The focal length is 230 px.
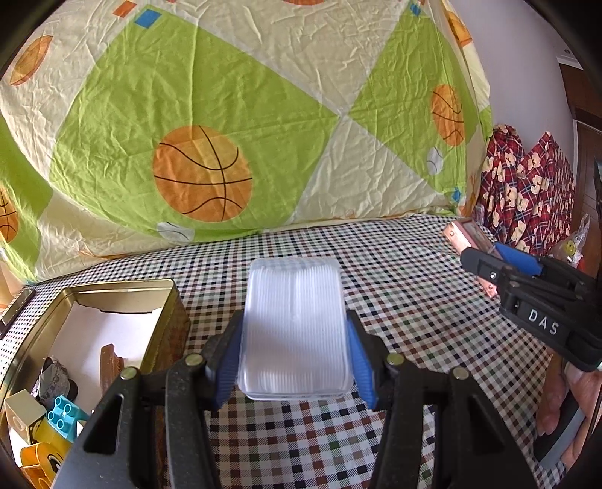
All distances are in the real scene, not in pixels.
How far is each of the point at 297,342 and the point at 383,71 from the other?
471 mm

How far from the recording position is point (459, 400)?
1.88 inches

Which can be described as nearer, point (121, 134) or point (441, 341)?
point (441, 341)

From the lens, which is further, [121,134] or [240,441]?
[121,134]

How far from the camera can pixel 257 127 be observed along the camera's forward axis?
30.5 centimetres

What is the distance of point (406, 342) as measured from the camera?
0.630 ft

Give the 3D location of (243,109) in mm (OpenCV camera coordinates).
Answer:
(-75, -220, 285)

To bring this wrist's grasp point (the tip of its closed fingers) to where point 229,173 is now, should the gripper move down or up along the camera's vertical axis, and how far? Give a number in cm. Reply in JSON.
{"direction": "up", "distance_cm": 16.3}

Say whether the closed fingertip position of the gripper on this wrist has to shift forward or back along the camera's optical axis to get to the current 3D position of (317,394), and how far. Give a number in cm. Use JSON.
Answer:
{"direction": "back", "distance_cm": 4.1}

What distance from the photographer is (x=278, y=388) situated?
0.090m

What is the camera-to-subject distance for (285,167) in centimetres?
34.7

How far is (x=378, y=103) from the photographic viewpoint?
33.4 centimetres

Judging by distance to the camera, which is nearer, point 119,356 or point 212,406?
point 212,406

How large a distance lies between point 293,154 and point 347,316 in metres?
0.302

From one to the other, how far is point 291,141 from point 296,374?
13.11 inches

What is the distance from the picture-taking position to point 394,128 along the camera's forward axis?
0.365m

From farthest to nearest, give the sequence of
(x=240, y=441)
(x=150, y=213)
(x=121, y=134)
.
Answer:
1. (x=150, y=213)
2. (x=121, y=134)
3. (x=240, y=441)

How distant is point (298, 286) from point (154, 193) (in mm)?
305

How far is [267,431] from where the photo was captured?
12.7 centimetres

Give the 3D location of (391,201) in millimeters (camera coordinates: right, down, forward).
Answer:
(200, -114, 436)

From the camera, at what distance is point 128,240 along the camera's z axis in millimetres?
338

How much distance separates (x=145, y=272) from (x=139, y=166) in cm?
16.8

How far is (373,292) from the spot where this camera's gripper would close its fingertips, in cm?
15.9

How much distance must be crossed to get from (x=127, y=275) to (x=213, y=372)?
0.347 meters

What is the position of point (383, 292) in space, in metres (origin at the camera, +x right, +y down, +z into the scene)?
(0.107, 0.042, 0.258)

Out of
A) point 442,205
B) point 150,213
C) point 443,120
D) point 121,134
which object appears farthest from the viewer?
point 442,205

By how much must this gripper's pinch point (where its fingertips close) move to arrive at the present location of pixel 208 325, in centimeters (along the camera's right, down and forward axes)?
(-9.1, 3.7, 9.3)
